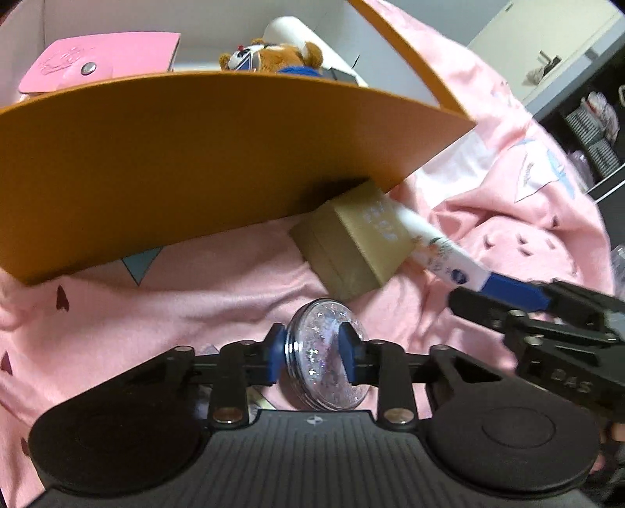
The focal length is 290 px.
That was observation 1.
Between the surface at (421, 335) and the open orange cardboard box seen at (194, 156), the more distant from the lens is the surface at (421, 335).
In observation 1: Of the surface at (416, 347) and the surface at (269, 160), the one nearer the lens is the surface at (269, 160).
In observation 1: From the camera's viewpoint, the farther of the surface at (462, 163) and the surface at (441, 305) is the surface at (462, 163).
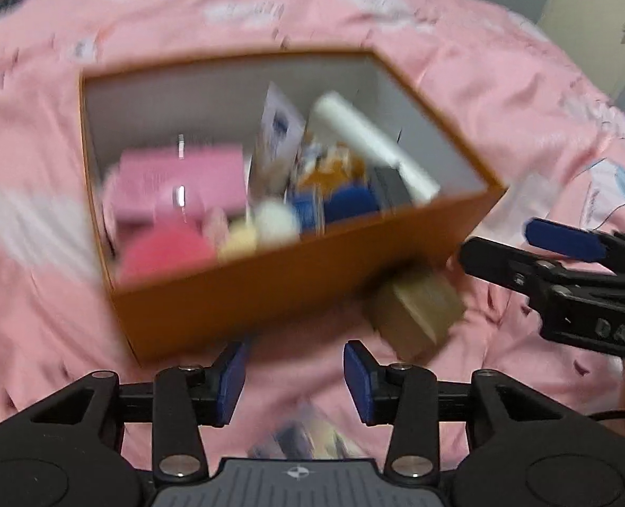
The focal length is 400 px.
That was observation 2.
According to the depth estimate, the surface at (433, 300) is 11.6 inches from the camera.
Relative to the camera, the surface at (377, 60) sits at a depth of 15.0 inches.
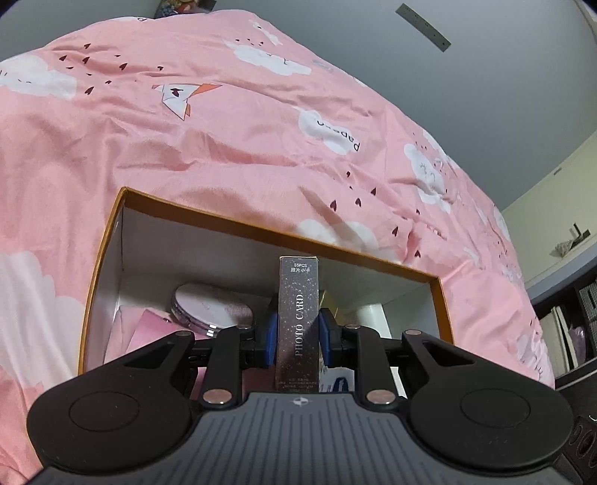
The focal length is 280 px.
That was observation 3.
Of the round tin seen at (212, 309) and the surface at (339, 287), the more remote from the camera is the surface at (339, 287).
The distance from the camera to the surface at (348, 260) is 8.5 inches.
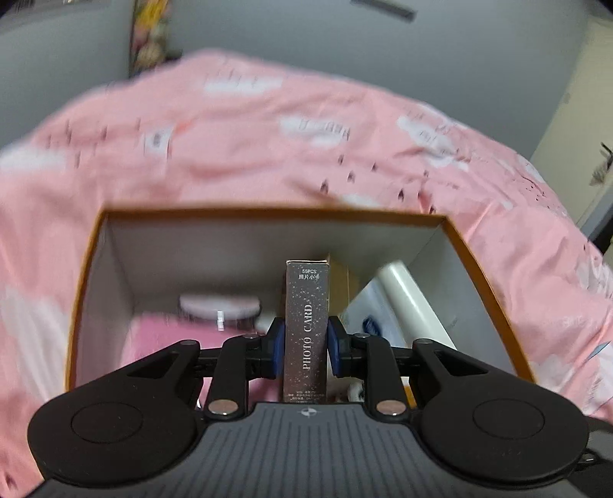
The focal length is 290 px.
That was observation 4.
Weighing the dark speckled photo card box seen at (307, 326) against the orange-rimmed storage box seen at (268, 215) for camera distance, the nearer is the dark speckled photo card box.
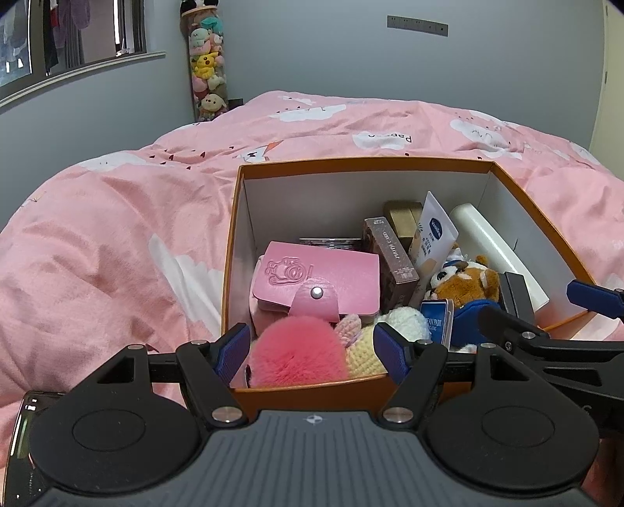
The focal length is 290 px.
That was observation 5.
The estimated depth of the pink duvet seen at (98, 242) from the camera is 8.7 inches.
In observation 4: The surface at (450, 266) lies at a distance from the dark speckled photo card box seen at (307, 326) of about 7.0 inches.
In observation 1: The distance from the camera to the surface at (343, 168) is 6.4 inches.
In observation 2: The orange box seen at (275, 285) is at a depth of 9.0 inches.
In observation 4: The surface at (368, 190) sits 14.0 inches from the camera.
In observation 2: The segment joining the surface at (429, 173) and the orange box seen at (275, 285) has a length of 8.4 inches.
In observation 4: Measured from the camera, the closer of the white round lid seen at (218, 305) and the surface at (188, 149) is the white round lid seen at (218, 305).
